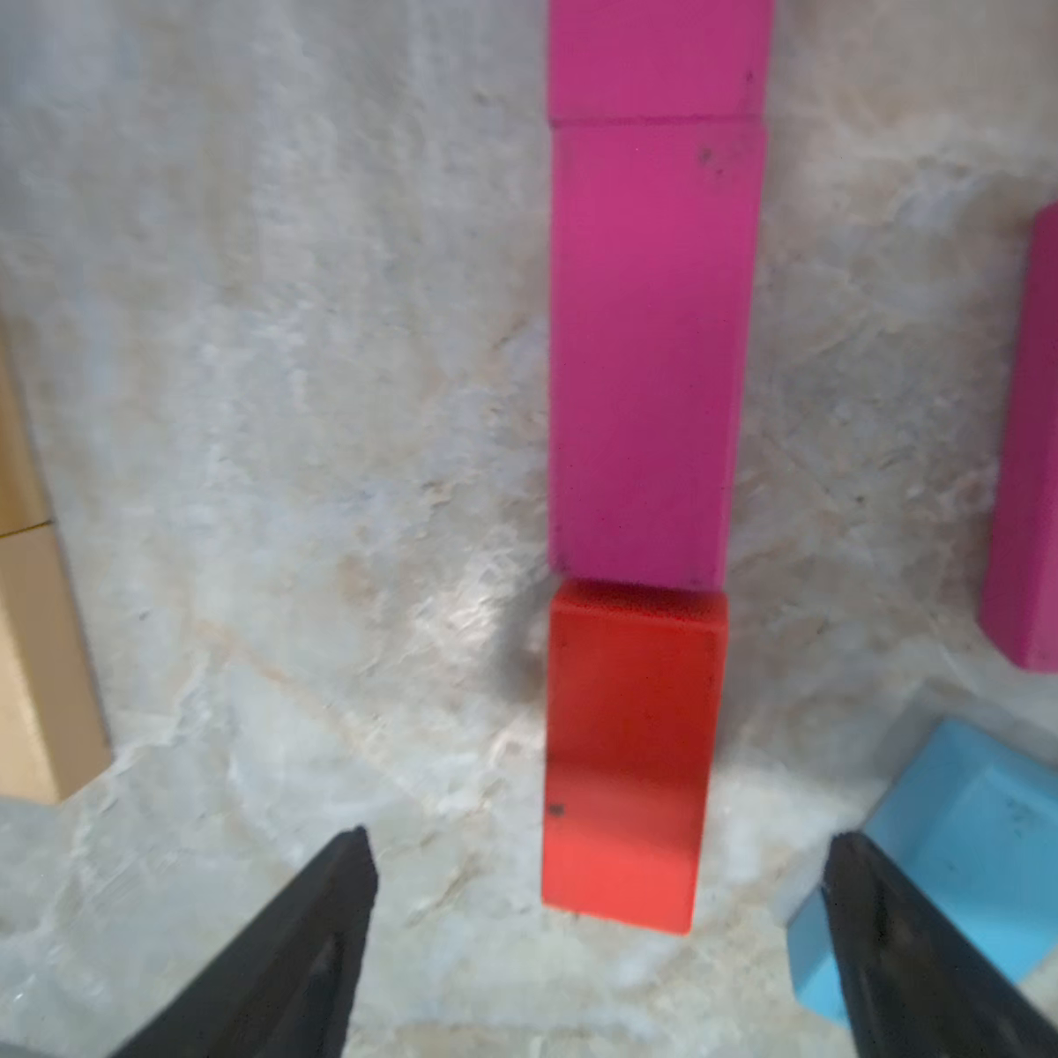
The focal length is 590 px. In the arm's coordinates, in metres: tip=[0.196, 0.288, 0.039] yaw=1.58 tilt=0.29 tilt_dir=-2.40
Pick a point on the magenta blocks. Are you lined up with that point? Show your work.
Magenta blocks: pixel (649, 350)
Going straight down, the gripper lands at: (627, 813)
Gap right in the picture ≈ 0.003 m
Gap up in the picture ≈ 0.075 m
Picture right, in the arm's axes = (cos(yaw), sin(yaw)) = (cos(1.58), sin(1.58)) = (-0.009, 1.000)
Picture up, in the arm's axes = (-sin(yaw), cos(yaw)) = (-1.000, -0.009)
Move = gap right × picture right + gap up × picture up = 0.003 × (-0.009, 1.000) + 0.075 × (-1.000, -0.009) = (-0.075, 0.002) m
New position = tip + move = (0.196, 0.288) + (-0.075, 0.002) = (0.121, 0.290) m
Length of the move = √((-0.075)² + 0.002²) = 0.075 m
Lined up (within 0.02 m)? 0.075 ≥ 0.02, so no
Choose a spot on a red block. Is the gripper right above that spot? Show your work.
Red block: pixel (631, 742)
Going straight down, the gripper lands at: (627, 813)
Gap right in the picture ≈ 0.001 m
Gap up in the picture ≈ 0.014 m
Picture right, in the arm's axes = (cos(yaw), sin(yaw)) = (cos(1.58), sin(1.58)) = (-0.009, 1.000)
Picture up, in the arm's axes = (-sin(yaw), cos(yaw)) = (-1.000, -0.009)
Move = gap right × picture right + gap up × picture up = 0.001 × (-0.009, 1.000) + 0.014 × (-1.000, -0.009) = (-0.014, 0.001) m
New position = tip + move = (0.196, 0.288) + (-0.014, 0.001) = (0.182, 0.289) m
Length of the move = √((-0.014)² + 0.001²) = 0.014 m
Lined up (within 0.02 m)? 0.014 < 0.02, so yes
